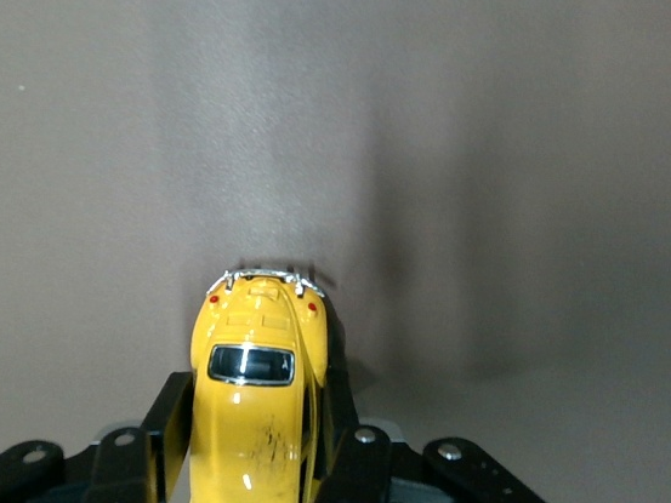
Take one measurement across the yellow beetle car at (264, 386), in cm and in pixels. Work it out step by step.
Actual size ≈ 3.9 cm
Edge pixels: (194, 386), (321, 387)
Apparent size = √((321 - 194)² + (387 - 386)²) = 127 px
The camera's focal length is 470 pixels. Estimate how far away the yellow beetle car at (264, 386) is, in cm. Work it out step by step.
Depth = focal length · actual size / apparent size = 470 · 3.9 / 127 = 14.4 cm
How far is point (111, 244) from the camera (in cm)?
17.2
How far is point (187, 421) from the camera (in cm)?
15.0
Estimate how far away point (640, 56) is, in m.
0.137
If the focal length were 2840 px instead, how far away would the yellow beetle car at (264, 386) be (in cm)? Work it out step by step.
Depth = focal length · actual size / apparent size = 2840 · 3.9 / 127 = 87.2 cm
